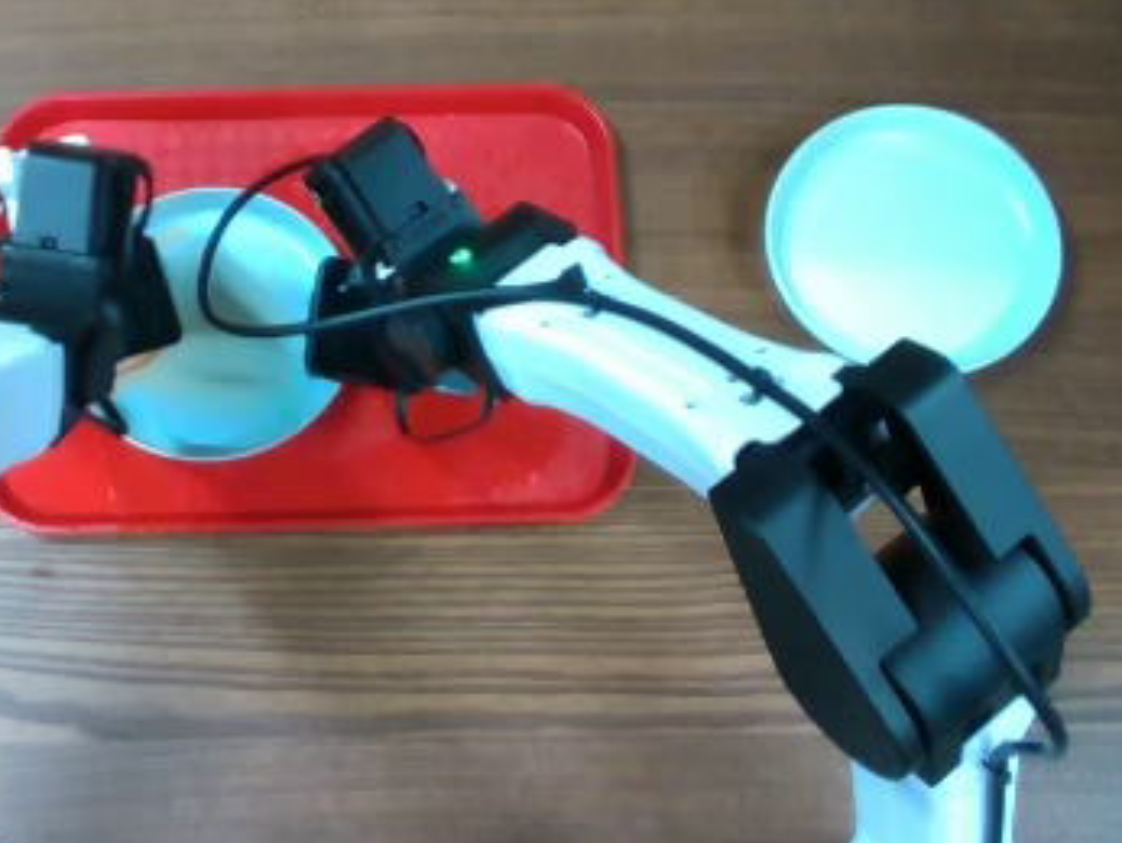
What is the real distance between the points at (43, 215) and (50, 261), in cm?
2.2
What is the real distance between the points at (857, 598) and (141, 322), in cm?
48.6
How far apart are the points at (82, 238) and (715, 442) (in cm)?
34.4
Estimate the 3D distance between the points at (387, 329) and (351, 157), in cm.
11.1
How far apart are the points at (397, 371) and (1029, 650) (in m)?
0.401
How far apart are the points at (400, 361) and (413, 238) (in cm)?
10.6
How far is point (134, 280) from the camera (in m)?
0.848
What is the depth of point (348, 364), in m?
0.824
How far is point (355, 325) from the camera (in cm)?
82.8
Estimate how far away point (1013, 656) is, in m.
0.496
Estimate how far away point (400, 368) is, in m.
0.817
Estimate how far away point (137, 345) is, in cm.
85.5
